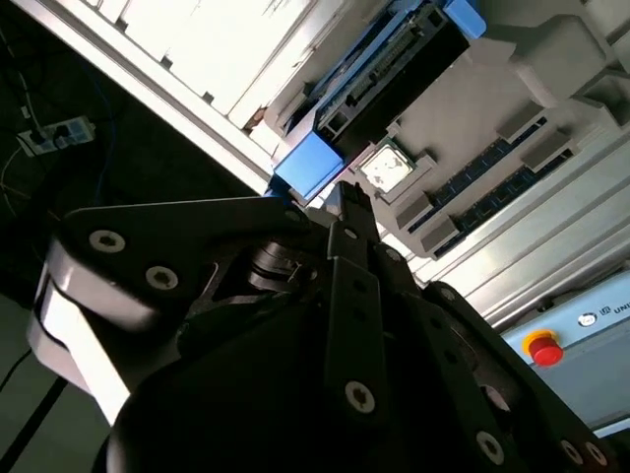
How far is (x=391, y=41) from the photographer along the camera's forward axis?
0.551ft

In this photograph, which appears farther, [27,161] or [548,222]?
[27,161]

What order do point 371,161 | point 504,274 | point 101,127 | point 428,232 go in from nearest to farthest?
1. point 371,161
2. point 428,232
3. point 504,274
4. point 101,127

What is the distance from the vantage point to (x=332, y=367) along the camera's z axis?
6.8cm

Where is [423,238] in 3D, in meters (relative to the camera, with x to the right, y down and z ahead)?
(0.103, 0.004, 0.366)

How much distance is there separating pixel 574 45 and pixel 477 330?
0.433 ft

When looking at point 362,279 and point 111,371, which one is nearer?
point 111,371

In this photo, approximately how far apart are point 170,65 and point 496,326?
417 millimetres

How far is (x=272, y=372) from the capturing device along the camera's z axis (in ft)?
0.23

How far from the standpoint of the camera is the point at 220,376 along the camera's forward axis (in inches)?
2.57

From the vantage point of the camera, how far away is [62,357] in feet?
0.27

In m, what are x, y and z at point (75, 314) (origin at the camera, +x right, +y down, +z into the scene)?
(-0.045, 0.015, 0.073)

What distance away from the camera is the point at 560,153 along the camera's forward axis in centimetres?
30.2

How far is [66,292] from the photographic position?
2.83 inches

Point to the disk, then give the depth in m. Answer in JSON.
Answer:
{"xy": [394, 80], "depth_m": 0.161}

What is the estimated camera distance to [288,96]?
0.31 m

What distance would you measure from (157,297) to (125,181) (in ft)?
4.31

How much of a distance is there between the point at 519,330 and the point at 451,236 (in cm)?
14.3
